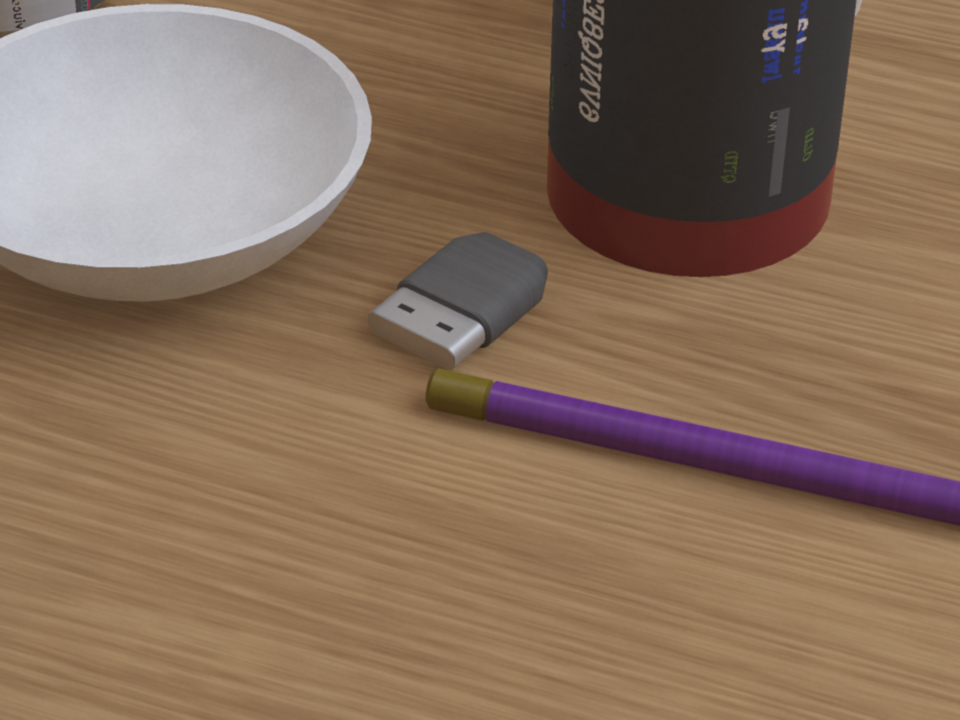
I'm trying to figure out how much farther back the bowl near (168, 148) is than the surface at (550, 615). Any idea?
106 mm
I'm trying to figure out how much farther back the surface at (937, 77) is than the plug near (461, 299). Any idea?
83 mm
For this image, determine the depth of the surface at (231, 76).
587 mm
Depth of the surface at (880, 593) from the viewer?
485 mm
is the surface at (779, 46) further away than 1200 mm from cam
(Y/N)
N
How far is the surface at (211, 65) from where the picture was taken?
588 mm
